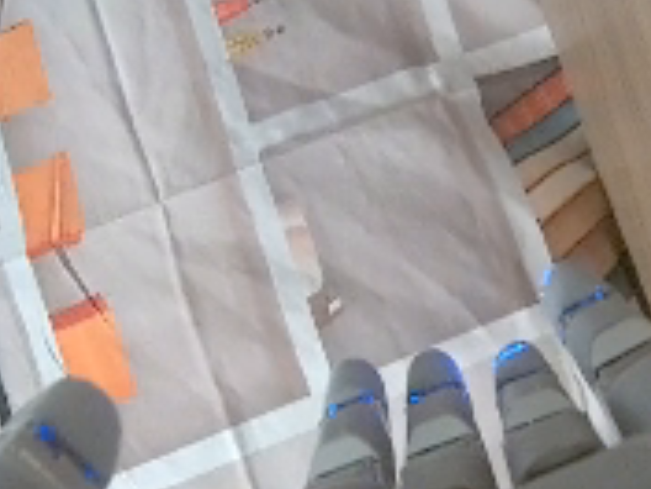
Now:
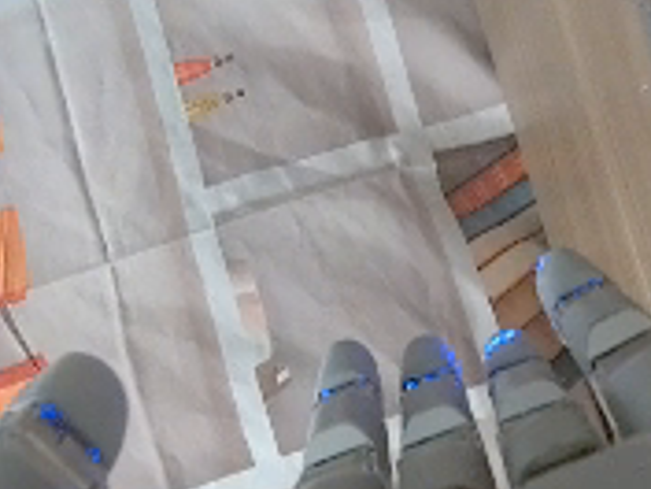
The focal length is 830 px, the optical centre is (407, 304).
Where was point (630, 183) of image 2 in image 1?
out of view
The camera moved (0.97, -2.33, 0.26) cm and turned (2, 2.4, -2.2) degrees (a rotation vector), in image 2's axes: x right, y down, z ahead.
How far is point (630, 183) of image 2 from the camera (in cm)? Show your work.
Match in image 1: out of view, so can't triangulate
Estimated depth ~ 34.5 cm
